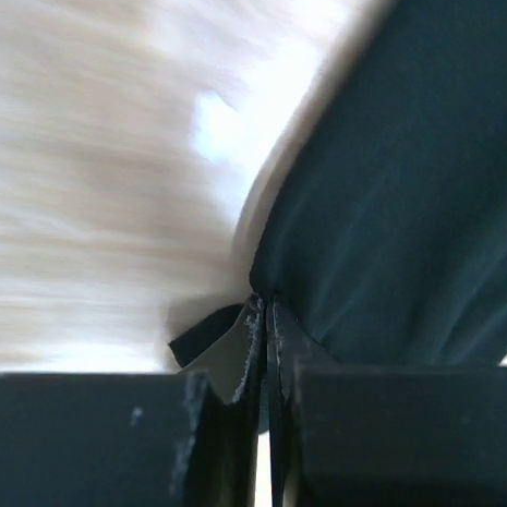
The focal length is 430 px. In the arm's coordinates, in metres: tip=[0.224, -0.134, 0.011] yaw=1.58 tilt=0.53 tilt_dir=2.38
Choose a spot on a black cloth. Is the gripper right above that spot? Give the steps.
Black cloth: pixel (454, 188)
Spot straight below the gripper: (265, 297)
Gap right in the image ≈ 0.072 m
Gap up in the image ≈ 0.032 m
Image right, in the arm's axes = (cos(yaw), sin(yaw)) = (cos(1.58), sin(1.58)) = (-0.009, 1.000)
Image up, in the arm's axes = (-sin(yaw), cos(yaw)) = (-1.000, -0.009)
Move = gap right * image right + gap up * image up = 0.072 * (-0.009, 1.000) + 0.032 * (-1.000, -0.009) = (-0.033, 0.072) m
New position = tip + move = (0.224, -0.134) + (-0.033, 0.072) = (0.191, -0.062) m
Distance to move = sqrt((-0.033)^2 + 0.072^2) = 0.079 m
Lined up (within 0.02 m)? 0.079 >= 0.02, so no
